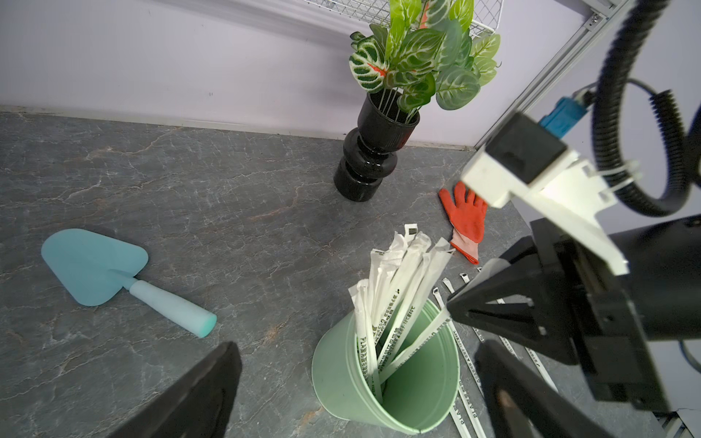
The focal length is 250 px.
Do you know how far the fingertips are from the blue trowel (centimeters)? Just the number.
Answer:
35.9
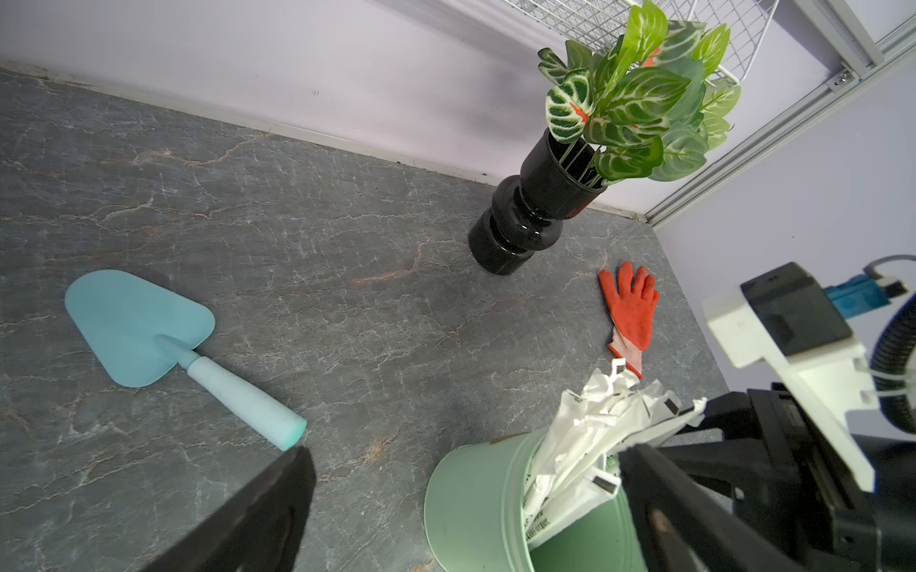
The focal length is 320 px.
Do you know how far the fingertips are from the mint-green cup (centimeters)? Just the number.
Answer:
16.8
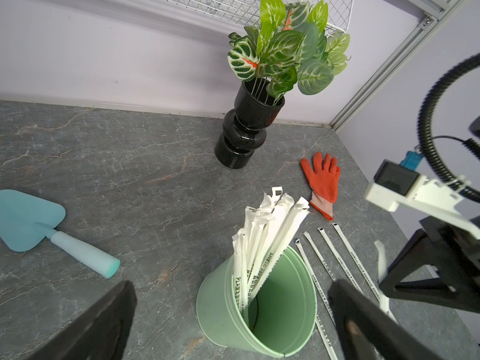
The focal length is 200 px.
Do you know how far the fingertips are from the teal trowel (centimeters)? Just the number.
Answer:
36.2
